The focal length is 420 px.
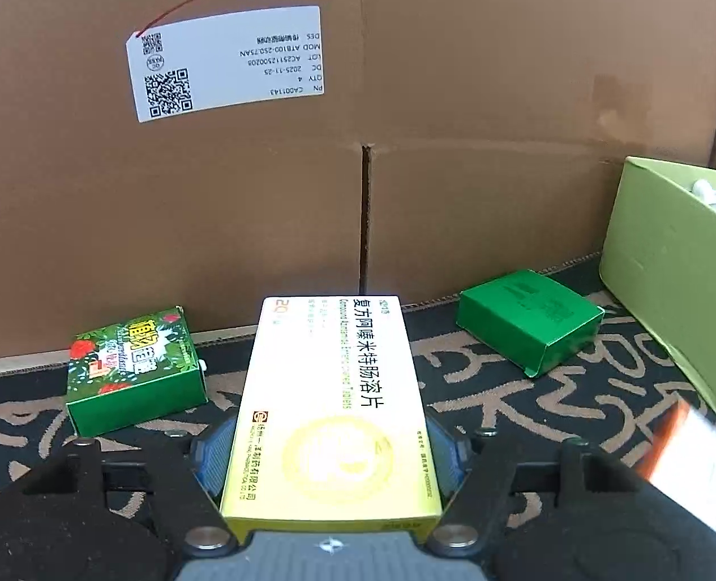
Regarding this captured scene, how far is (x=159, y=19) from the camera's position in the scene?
0.127 metres

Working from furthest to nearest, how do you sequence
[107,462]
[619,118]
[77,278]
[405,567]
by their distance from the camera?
[619,118], [77,278], [107,462], [405,567]

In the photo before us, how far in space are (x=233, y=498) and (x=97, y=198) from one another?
14.9cm

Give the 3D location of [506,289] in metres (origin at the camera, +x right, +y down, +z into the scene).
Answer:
(0.084, -0.001, 0.224)

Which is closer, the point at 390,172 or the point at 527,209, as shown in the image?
the point at 390,172

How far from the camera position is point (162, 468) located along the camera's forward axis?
7.4cm

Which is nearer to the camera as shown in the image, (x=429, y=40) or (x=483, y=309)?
(x=429, y=40)

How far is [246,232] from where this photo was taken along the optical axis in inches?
7.57

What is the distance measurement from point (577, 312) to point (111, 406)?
9.13 inches

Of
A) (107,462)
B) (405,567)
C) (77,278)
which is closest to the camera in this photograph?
(405,567)

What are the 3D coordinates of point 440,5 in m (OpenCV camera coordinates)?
(0.040, -0.132, 0.156)

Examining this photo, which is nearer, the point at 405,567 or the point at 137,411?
the point at 405,567

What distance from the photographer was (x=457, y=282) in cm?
24.7

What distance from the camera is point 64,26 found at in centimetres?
11.2

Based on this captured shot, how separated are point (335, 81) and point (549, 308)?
6.16 inches

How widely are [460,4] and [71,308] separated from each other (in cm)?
25.0

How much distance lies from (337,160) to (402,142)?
3.3cm

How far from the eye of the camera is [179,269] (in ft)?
0.628

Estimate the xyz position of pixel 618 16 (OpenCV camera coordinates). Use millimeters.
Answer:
(164, -171, 175)

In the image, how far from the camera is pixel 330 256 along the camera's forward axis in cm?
21.4

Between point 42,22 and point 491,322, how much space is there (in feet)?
0.841

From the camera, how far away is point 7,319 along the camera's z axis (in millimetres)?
171

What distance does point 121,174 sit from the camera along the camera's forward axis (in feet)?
0.518
